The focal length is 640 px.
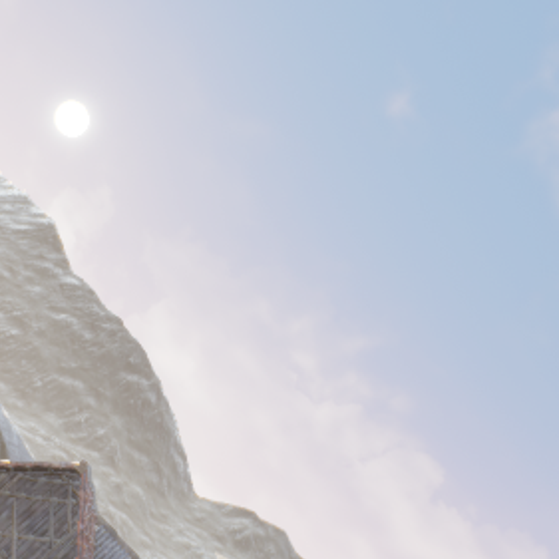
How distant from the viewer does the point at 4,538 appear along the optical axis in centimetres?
1392

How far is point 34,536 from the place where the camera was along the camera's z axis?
14.1 metres

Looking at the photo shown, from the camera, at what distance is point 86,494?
48.2 ft

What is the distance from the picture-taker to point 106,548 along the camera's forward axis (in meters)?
20.4

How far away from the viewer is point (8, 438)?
34.0m

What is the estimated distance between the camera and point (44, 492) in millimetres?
14672
